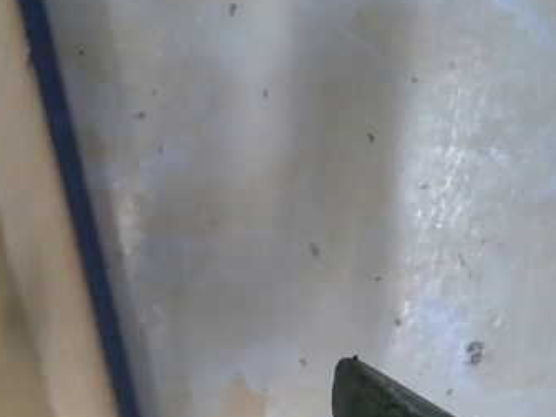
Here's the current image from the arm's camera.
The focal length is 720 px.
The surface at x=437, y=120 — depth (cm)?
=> 15.6 cm
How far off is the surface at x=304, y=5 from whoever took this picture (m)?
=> 0.149 m
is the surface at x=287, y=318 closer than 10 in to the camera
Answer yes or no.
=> yes
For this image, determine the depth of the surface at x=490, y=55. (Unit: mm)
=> 153 mm
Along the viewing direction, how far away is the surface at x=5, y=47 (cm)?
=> 14.7 cm
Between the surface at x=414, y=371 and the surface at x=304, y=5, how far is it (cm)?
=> 8.6 cm
